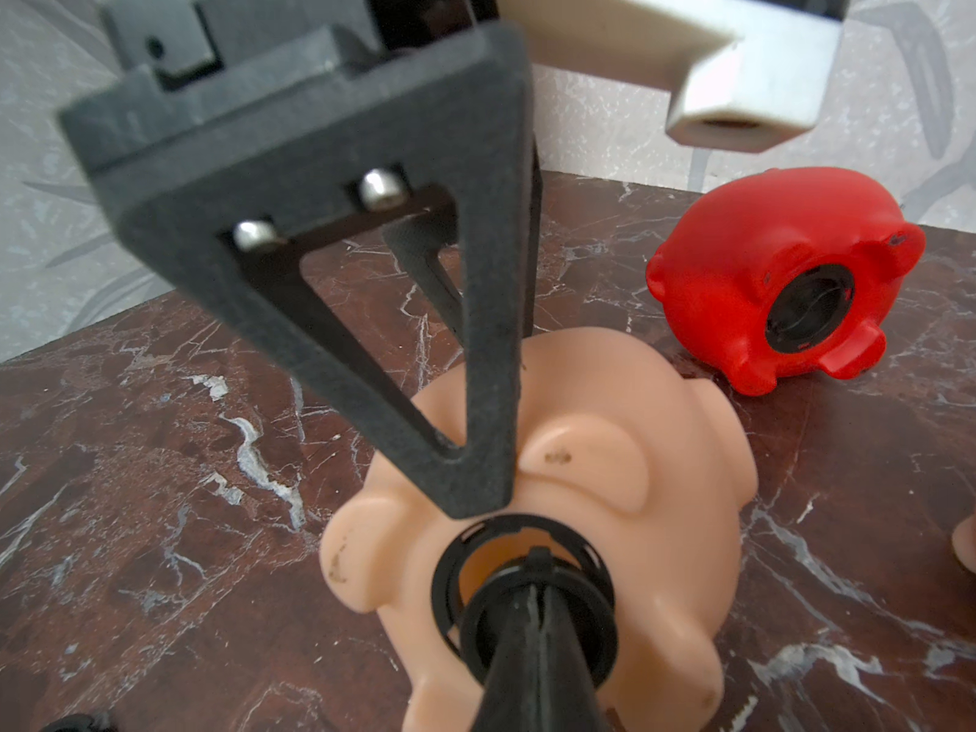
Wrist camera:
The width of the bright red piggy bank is 114 mm.
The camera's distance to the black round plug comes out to 89 mm.
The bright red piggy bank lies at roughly 176 mm from the camera.
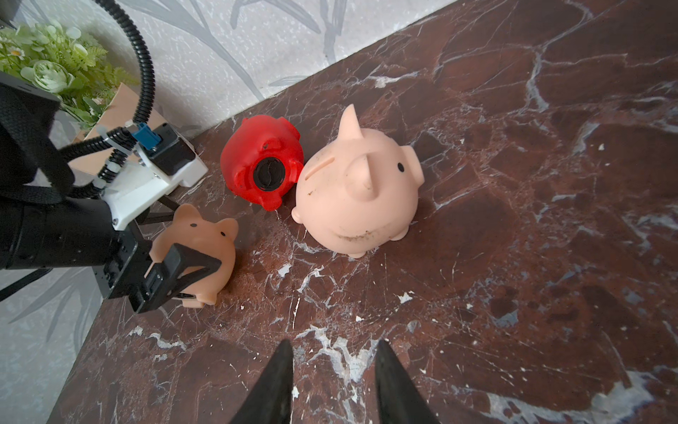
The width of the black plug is 44 mm.
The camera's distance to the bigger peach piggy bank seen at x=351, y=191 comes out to 180 mm.
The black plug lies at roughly 317 mm from the camera.
